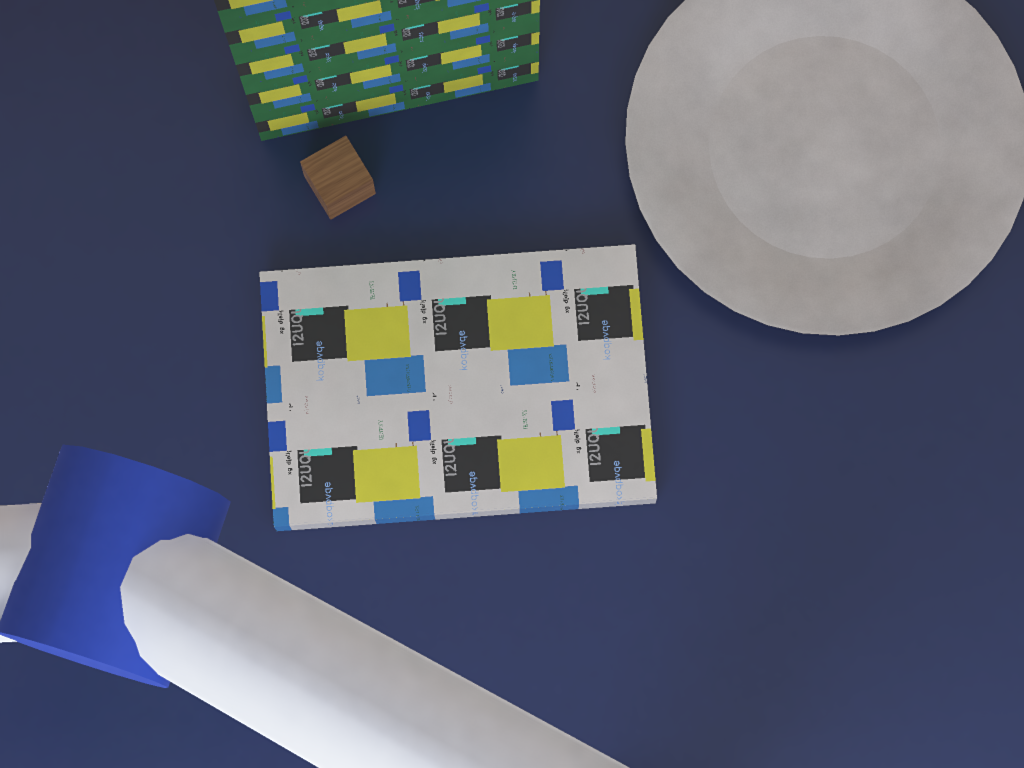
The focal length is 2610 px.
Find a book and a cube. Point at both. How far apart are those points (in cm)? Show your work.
Book: at (456, 388), depth ≈ 167.9 cm
Cube: at (338, 177), depth ≈ 169.3 cm
Difference across the image ≈ 15.7 cm
Depth difference = 169.3 − 167.9 = 1.4 cm
Straight-line distance = √(difference across the image² + depth difference²) = √(15.7² + 1.4²) = 15.8 cm
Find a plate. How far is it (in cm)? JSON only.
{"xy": [827, 155], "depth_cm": 172.7}
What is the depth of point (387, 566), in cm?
167.7
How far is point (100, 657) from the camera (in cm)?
124.5
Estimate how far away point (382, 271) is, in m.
1.695
